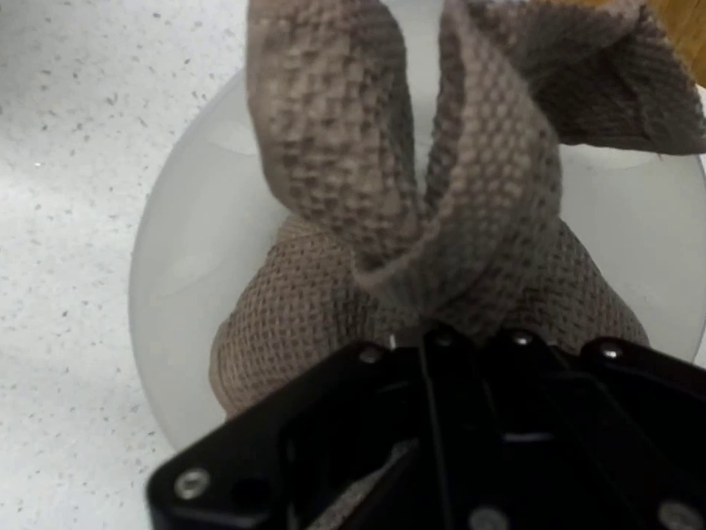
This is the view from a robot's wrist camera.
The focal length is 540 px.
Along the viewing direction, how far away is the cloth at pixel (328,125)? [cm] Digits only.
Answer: 11.0
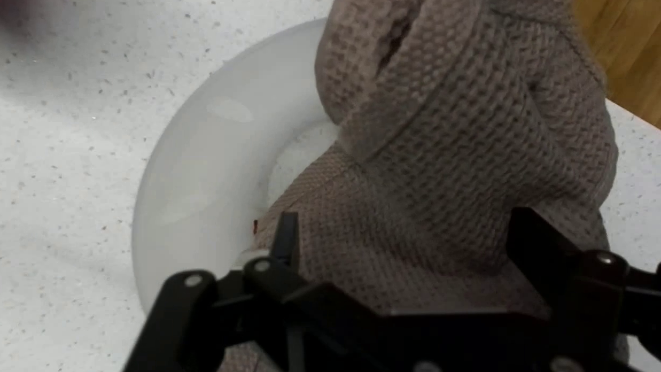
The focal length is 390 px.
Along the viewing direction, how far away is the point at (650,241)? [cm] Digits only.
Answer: 27.8
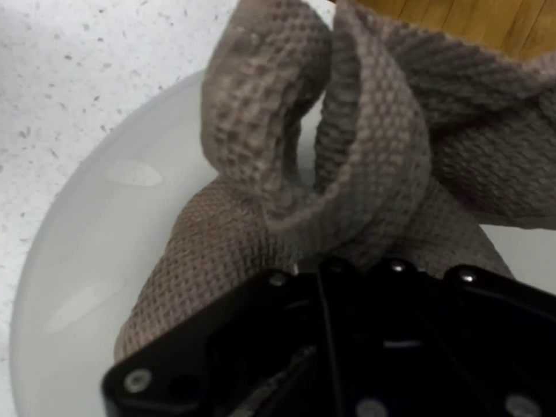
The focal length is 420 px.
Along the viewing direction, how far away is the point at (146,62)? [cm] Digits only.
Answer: 19.2
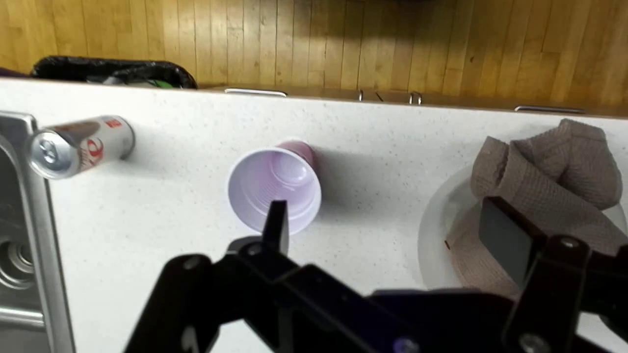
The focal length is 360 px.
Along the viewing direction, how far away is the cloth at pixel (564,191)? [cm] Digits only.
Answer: 31.5
